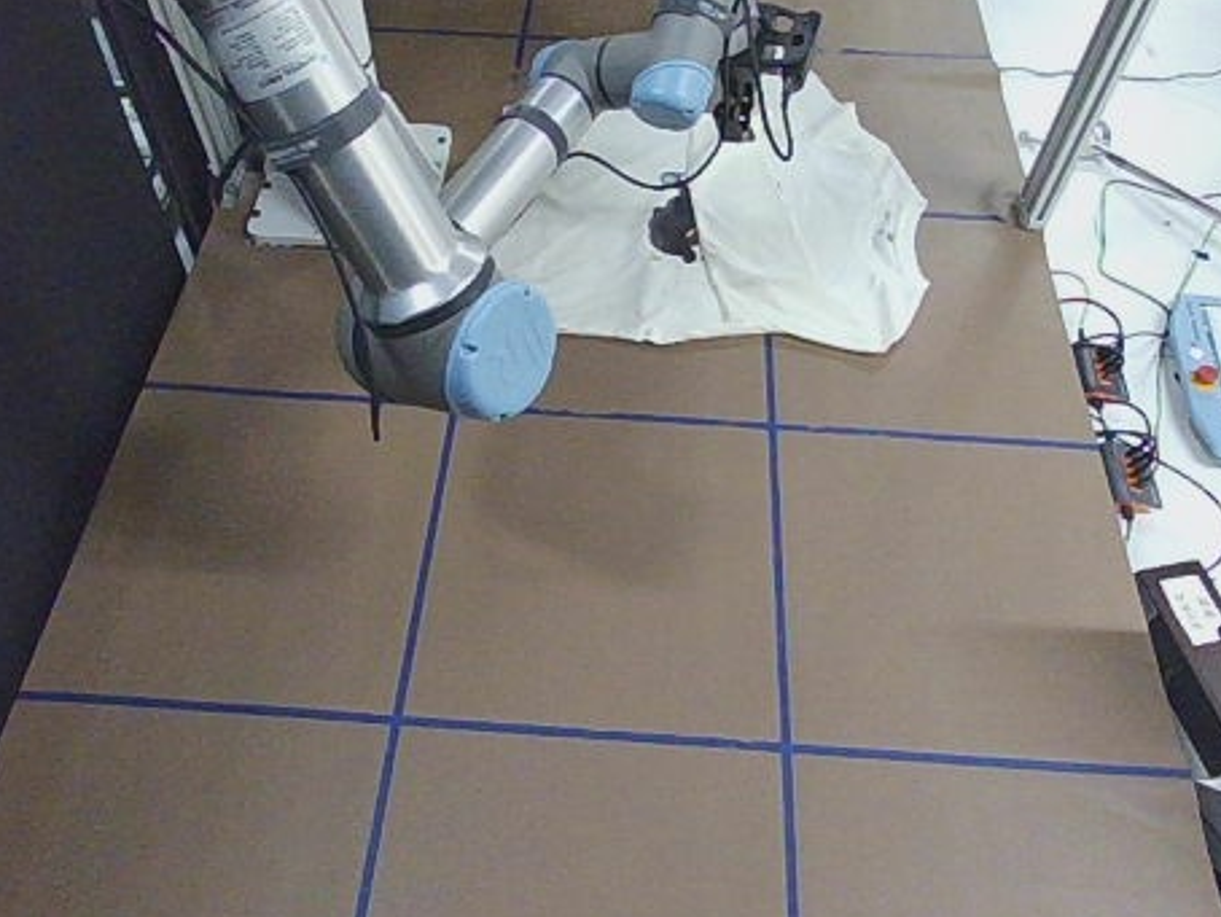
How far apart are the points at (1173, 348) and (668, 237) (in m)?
0.744
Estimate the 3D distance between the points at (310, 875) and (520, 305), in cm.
57.7
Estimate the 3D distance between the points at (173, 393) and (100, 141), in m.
0.314
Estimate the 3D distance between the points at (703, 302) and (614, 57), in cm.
42.6
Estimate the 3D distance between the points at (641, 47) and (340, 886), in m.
0.865
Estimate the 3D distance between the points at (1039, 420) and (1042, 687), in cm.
35.9
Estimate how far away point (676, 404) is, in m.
1.258
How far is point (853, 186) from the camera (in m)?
1.491
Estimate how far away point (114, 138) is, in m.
1.222
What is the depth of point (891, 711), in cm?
102.8
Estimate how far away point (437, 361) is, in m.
0.783
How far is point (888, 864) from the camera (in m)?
0.944
